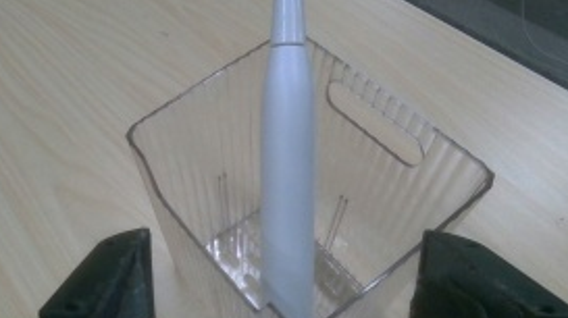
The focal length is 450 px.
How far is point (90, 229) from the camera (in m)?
0.280
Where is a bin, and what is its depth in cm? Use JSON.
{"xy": [385, 188], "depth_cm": 20.5}
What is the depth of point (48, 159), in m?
0.310
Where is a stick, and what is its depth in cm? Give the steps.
Location: (288, 167)
Edges: (261, 152), (313, 152)
Span in the image = 313 - 261 = 52 px
Actual span ~ 2.2 cm
Distance from the camera = focal length * actual span / span in the image = 450 * 2.2 / 52 = 19.0 cm
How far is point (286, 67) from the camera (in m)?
0.187
